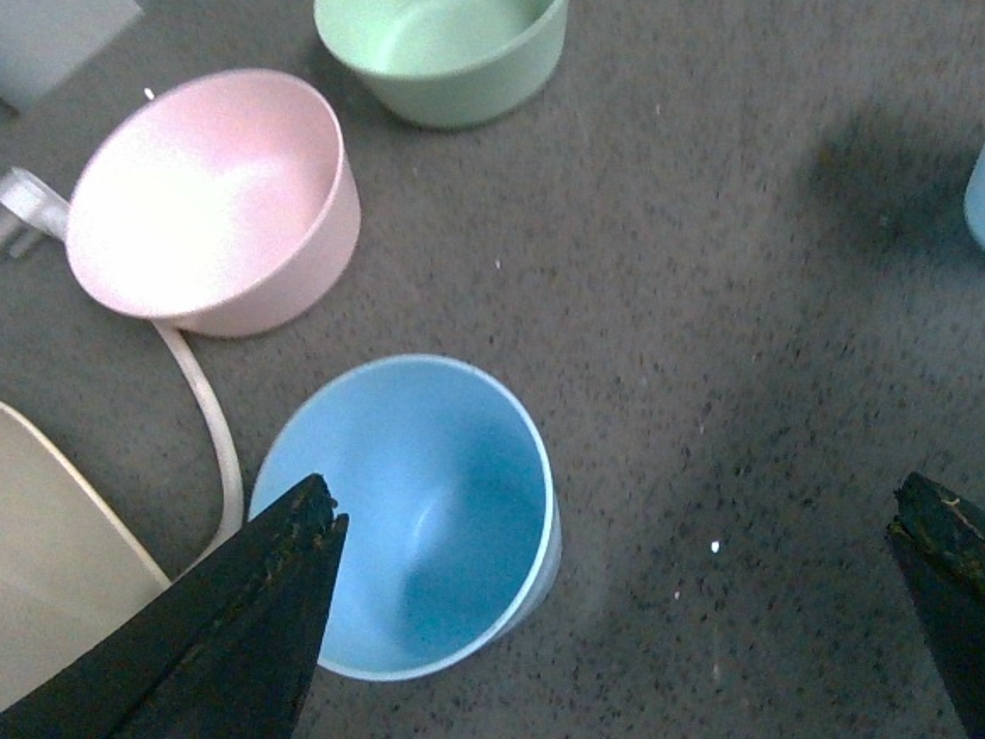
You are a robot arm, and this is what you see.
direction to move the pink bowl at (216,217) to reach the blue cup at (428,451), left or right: right
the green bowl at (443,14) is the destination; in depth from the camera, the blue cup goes farther
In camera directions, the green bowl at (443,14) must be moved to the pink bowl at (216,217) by 10.3 cm left, 11.3 cm down and 3.4 cm back.
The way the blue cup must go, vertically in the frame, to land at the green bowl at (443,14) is up.
